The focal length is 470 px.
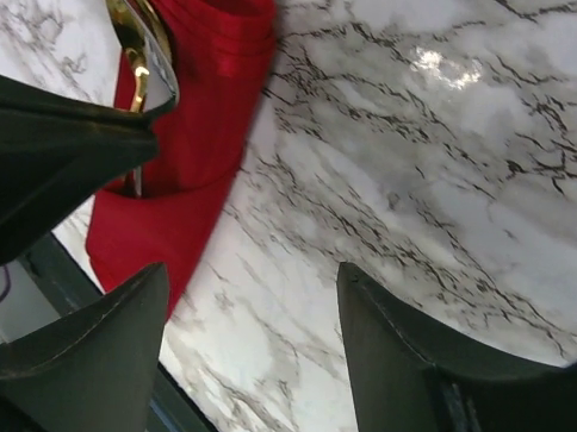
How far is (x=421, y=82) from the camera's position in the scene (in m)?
0.143

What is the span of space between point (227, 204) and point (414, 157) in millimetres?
106

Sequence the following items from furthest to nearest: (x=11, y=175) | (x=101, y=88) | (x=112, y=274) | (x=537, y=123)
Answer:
1. (x=112, y=274)
2. (x=101, y=88)
3. (x=11, y=175)
4. (x=537, y=123)

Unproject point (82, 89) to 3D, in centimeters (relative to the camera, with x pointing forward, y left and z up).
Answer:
(28.0, 12.6, 7.7)

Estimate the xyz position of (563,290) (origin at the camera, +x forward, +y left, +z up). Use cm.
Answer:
(14.2, -8.2, -2.2)

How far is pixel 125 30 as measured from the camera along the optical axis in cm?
18.7

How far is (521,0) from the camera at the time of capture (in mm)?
118

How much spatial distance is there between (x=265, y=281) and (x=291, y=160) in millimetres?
74

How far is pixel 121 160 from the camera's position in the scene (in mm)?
185

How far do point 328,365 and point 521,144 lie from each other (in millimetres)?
146

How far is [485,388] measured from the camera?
0.156 ft

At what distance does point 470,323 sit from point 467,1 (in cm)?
10.6

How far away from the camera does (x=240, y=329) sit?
275mm

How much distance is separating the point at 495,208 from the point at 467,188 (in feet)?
0.033

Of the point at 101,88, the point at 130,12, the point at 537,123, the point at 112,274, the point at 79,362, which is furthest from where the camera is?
the point at 112,274

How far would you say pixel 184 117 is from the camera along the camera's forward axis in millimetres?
191

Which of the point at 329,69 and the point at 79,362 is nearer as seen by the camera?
the point at 79,362

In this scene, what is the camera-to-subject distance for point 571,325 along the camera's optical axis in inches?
5.69

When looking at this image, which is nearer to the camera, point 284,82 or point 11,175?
point 11,175

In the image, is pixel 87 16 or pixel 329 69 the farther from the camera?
pixel 87 16

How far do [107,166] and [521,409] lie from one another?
0.170 m

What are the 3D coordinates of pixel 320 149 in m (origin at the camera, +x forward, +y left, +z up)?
(0.180, -0.012, 0.026)

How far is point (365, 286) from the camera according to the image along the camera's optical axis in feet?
0.390
